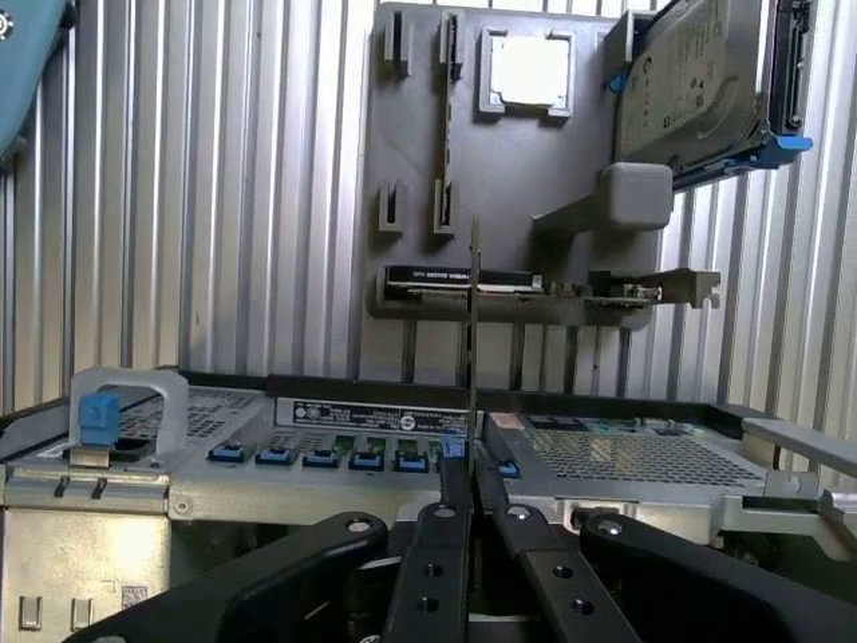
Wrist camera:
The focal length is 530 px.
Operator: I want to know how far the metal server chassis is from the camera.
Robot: 210 mm
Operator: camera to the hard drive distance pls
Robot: 259 mm
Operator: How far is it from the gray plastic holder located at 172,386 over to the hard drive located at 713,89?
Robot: 297 mm
